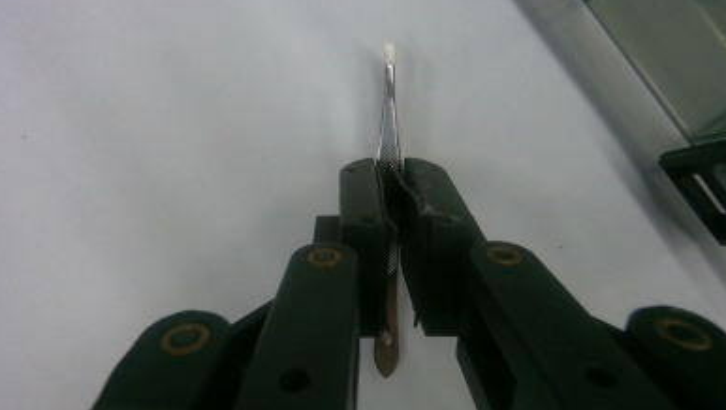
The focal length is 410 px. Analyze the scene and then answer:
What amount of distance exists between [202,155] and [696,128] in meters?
0.132

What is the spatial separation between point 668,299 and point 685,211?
24 millimetres

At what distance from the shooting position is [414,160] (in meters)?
0.106

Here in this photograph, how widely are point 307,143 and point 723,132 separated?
107 mm

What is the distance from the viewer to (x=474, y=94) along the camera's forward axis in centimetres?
10.9

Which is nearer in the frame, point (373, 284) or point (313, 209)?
point (373, 284)

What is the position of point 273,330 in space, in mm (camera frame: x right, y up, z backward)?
(-12, -17, -56)

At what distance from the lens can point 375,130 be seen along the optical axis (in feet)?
0.364

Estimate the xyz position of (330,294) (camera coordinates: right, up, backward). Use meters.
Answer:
(-0.005, -0.014, -0.063)

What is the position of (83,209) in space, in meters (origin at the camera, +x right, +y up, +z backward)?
(-0.083, -0.001, -0.120)

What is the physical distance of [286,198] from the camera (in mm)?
114

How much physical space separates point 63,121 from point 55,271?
0.045 meters

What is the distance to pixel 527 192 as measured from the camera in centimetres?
11.0

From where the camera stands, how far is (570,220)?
0.110 metres

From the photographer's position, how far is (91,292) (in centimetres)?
12.1

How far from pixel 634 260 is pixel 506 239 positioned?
0.034 m

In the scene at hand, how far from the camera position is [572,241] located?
11.1 cm

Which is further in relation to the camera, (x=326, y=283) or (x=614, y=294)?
(x=614, y=294)

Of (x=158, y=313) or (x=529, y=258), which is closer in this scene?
(x=529, y=258)

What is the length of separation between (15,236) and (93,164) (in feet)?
0.111

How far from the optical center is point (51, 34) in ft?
0.385
